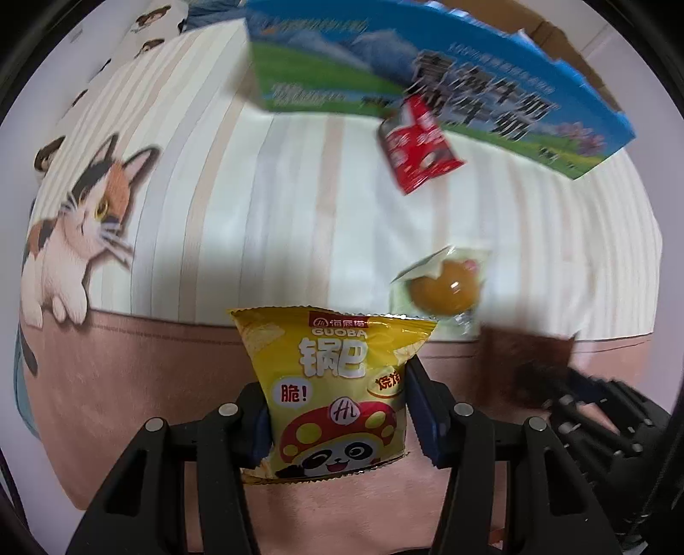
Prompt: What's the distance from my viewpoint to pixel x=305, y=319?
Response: 10.0 centimeters

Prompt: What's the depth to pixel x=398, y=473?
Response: 17.0 centimeters

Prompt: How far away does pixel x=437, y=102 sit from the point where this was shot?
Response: 16.4 centimeters

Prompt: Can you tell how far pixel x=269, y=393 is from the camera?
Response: 8.8 centimeters

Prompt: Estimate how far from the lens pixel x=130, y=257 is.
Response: 15.2 centimeters

